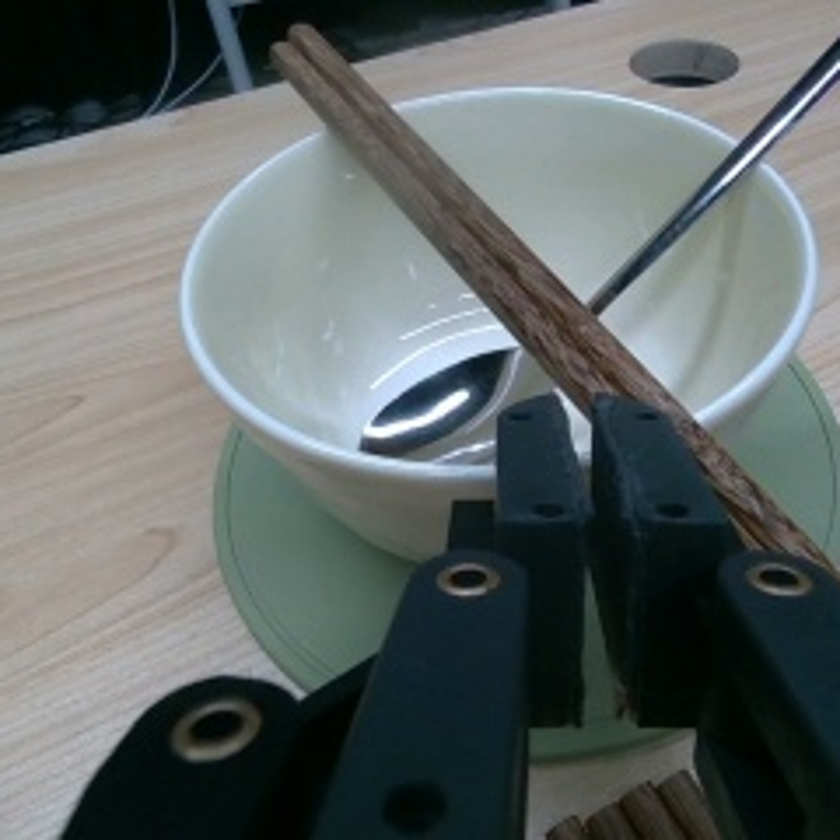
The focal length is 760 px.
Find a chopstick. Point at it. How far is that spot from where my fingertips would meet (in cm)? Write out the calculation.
Where the fingertips would meet: pixel (565, 471), depth ≈ 11.4 cm
Chopstick: pixel (568, 341), depth ≈ 10.4 cm
Ahead = object depth - fingertip depth = 10.4 - 11.4 = -1.0 cm
Right of the fingertips ≈ 0.0 cm
Down from the fingertips ≈ -1.8 cm
Straight-line distance = √(ahead² + right² + down²) = √((-1.0)² + 0.0² + (-1.8)²) = 2.1 cm
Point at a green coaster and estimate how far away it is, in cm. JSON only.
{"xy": [313, 582], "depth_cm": 17.5}
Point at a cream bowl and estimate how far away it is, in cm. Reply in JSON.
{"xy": [334, 309], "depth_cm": 19.0}
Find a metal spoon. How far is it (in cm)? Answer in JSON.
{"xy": [446, 404], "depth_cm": 18.0}
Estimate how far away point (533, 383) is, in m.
0.178
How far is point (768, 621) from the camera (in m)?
0.061
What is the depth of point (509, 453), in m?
0.086
